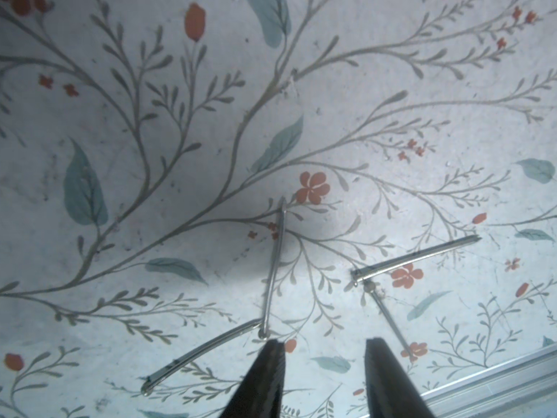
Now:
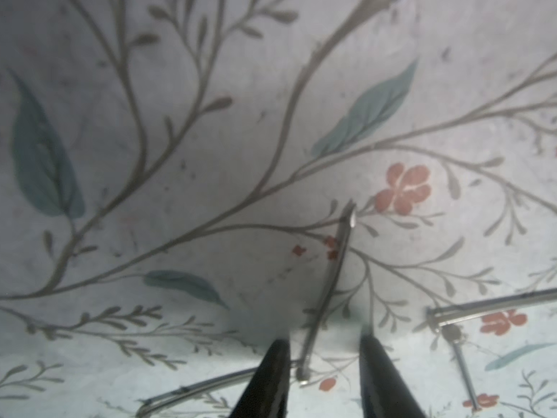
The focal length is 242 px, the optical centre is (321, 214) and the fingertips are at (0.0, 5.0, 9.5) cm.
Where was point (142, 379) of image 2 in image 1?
[143, 355]
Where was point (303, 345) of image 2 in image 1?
[262, 308]
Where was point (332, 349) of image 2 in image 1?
[288, 312]
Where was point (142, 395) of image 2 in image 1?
[142, 372]
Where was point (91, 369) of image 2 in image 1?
[102, 350]
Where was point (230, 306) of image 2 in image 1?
[208, 282]
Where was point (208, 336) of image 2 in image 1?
[194, 309]
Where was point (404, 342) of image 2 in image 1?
[340, 301]
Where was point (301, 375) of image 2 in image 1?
[263, 333]
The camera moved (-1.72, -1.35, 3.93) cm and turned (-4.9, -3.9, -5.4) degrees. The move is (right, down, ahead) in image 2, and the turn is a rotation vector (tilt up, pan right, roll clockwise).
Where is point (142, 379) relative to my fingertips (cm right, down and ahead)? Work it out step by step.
Same point in image 1: (143, 355)
Lens distortion: small
With the camera's turn undone = (143, 355) rotated by (4.9, 3.9, 5.4) degrees = (163, 308)
Disparity in y = 308 - 379 = -71 px
Pixels from centre = 308 - 214 = 94 px
Depth = (focal length * move down - pixels from centre * move ahead) / disparity = (242 * (-1.35) - 94 * 3.93) / (-71) = (-326.7 - 369.42) / (-71) = -696.12 / (-71) = 9.8 cm
Right of the camera: about -7.3 cm
Down from the camera: about 6.2 cm
Offset = (right, down, depth) - fingertips = (-7.3, 6.2, 9.8) - (0.0, 5.0, 9.5) = (-7.3, 1.2, 0.3) cm
Between the fingers? no
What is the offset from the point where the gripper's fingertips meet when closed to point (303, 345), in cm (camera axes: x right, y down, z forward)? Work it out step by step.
Same point in image 1: (262, 308)
Lens distortion: small
With the camera's turn undone = (262, 308) rotated by (4.9, 3.9, 5.4) degrees = (273, 279)
Disparity in y = 279 - 345 = -66 px
Pixels from centre = 279 - 214 = 65 px
Depth = (focal length * move down - pixels from centre * move ahead) / disparity = (242 * (-1.35) - 65 * 3.93) / (-66) = (-326.7 - 255.45) / (-66) = -582.15 / (-66) = 8.8 cm
Right of the camera: about -0.7 cm
Down from the camera: about 4.5 cm
Offset = (right, down, depth) - fingertips = (-0.7, 4.5, 8.8) - (0.0, 5.0, 9.5) = (-0.7, -0.5, -0.7) cm
Between the fingers? yes
